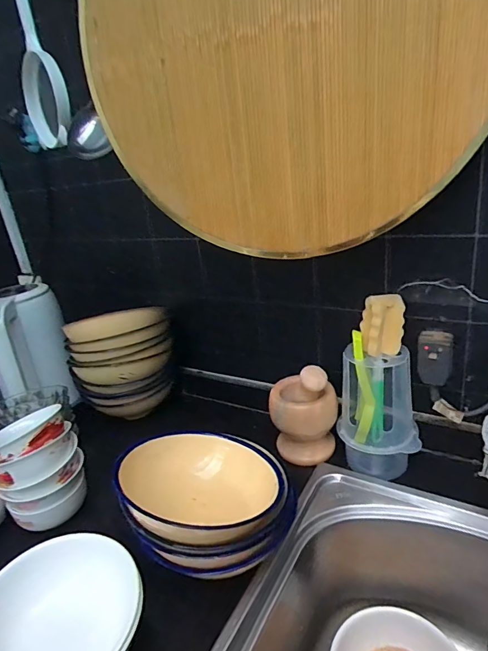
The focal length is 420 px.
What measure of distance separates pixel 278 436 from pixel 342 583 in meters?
0.22

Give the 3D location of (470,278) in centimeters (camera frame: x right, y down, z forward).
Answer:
(29.2, -6.1, 53.5)

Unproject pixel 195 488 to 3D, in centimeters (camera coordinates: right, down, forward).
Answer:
(-6.2, 20.7, 53.3)

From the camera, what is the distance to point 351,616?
56.7 centimetres

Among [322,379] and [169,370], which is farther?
[169,370]

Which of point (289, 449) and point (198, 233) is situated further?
point (289, 449)

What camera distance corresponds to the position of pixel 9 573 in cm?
44.4

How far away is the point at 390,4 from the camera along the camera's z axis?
15.02 inches

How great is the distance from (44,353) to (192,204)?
45.6cm

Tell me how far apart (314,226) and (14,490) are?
19.81 inches

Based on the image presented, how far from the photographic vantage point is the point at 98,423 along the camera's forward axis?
76.1 centimetres

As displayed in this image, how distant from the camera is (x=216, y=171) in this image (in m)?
0.49

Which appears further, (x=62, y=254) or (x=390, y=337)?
(x=62, y=254)

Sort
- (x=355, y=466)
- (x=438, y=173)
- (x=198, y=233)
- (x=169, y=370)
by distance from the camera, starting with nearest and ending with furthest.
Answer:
(x=438, y=173) < (x=198, y=233) < (x=355, y=466) < (x=169, y=370)

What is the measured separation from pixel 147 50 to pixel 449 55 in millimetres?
316

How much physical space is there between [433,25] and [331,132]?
0.12m

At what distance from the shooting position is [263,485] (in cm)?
55.9

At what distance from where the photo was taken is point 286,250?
1.690ft

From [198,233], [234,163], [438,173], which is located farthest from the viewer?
[198,233]

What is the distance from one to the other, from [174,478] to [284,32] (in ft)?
1.72

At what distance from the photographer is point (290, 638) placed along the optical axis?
0.52m

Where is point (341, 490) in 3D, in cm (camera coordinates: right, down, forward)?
(13.9, 23.4, 59.5)

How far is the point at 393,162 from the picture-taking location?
1.432 feet
